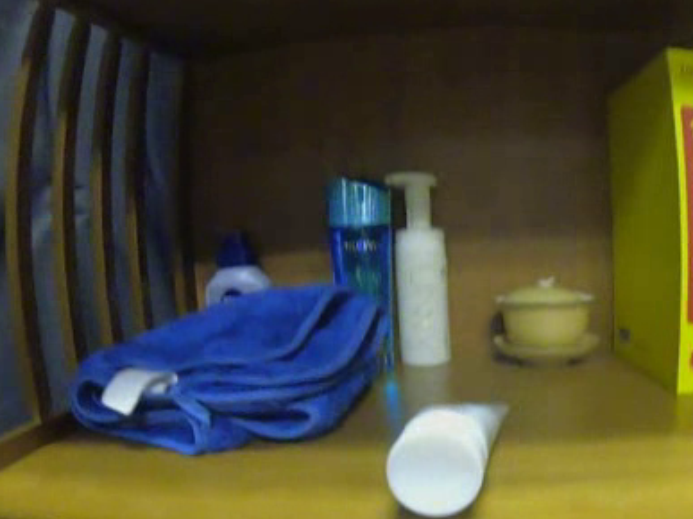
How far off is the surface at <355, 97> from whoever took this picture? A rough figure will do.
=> It's roughly 0.60 m from the lens.
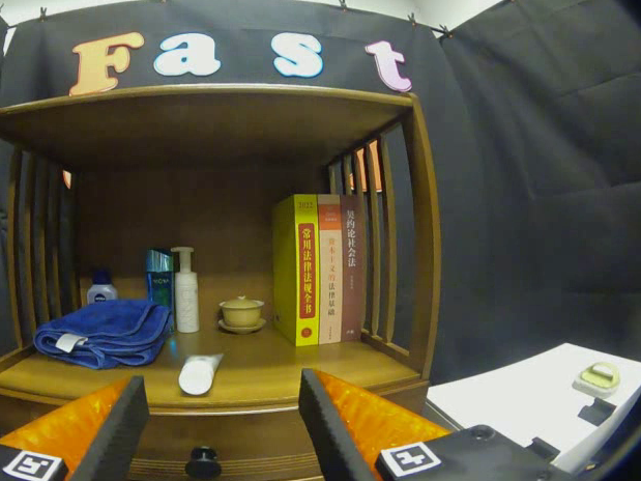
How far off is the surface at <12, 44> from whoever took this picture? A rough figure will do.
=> It's roughly 0.91 m from the lens.
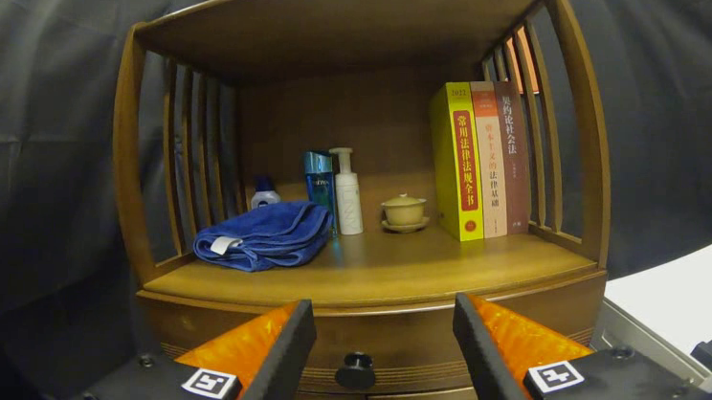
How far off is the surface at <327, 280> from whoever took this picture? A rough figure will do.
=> It's roughly 0.38 m from the lens.
